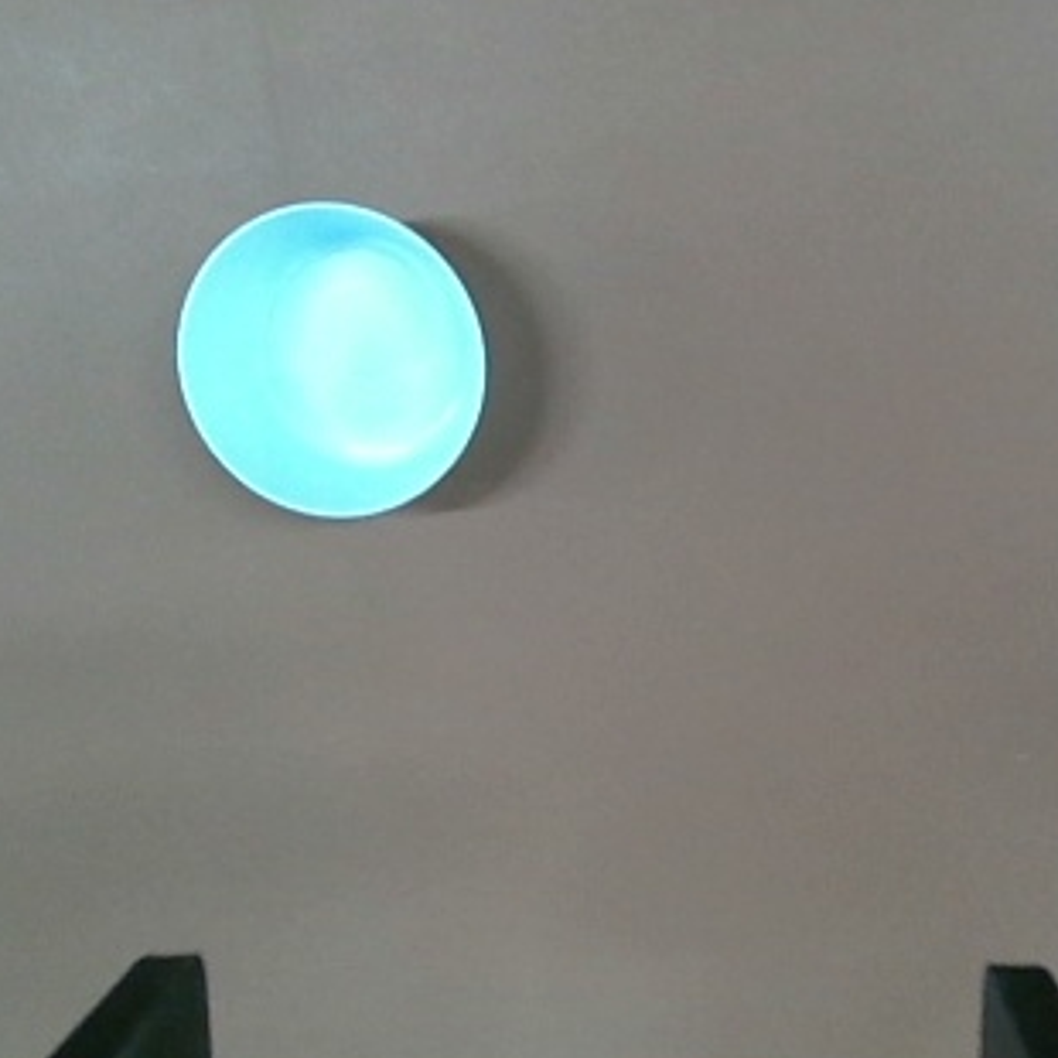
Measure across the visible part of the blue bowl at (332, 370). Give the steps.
Actual size ≈ 12.1 cm
Edge pixels: (331, 206), (331, 517)
Size in pixels = 517 - 206 = 311 px
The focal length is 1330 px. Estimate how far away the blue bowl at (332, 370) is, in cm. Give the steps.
Depth = focal length * actual size / size in pixels = 1330 * 12.1 / 311 = 51.7 cm
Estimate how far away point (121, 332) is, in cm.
55.2
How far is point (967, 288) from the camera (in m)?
0.520
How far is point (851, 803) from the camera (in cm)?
56.5
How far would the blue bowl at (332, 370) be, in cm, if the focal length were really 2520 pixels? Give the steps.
Depth = focal length * actual size / size in pixels = 2520 * 12.1 / 311 = 98.0 cm
